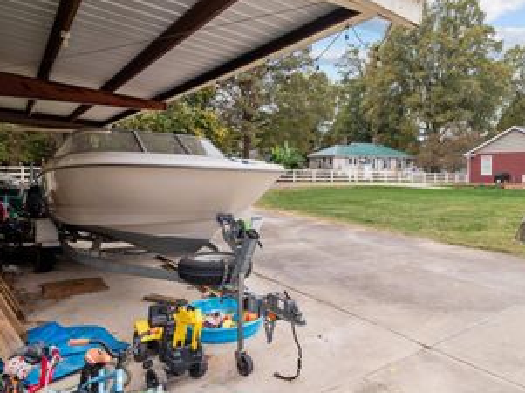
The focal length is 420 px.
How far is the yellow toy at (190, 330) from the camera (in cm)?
266.0
